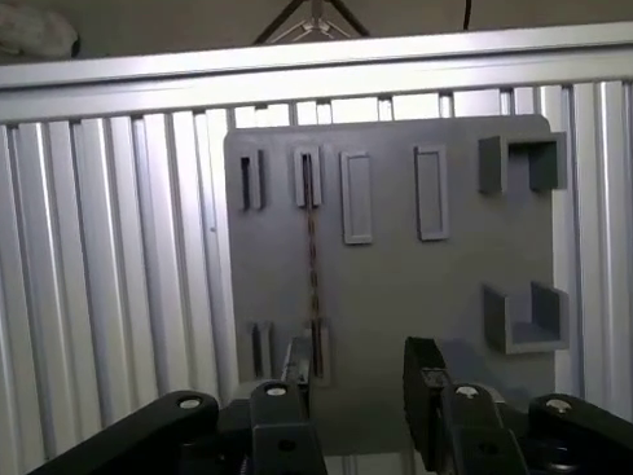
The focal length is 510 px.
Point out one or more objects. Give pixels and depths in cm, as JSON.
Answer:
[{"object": "flat grey plastic slotted tray", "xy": [423, 289], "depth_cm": 32.9}]

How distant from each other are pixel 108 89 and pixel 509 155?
259 millimetres

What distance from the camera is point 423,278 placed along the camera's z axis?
32.8 cm

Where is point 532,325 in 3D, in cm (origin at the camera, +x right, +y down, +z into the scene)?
(13.7, 5.5, 32.4)

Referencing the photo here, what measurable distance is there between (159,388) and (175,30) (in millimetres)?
926

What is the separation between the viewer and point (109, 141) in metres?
0.325

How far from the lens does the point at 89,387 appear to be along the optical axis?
0.341 metres

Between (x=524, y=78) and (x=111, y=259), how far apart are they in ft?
0.956

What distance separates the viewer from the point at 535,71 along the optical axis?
0.323m

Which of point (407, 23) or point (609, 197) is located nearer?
point (609, 197)

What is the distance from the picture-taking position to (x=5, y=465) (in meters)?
0.345

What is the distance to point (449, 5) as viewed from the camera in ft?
3.494

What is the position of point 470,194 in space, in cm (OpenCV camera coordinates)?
(9.8, -2.7, 32.3)

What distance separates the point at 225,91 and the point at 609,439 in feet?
0.931

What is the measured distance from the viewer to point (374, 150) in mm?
318

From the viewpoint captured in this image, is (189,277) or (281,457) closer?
(281,457)

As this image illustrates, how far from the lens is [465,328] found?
332mm

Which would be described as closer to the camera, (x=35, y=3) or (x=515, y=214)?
(x=515, y=214)
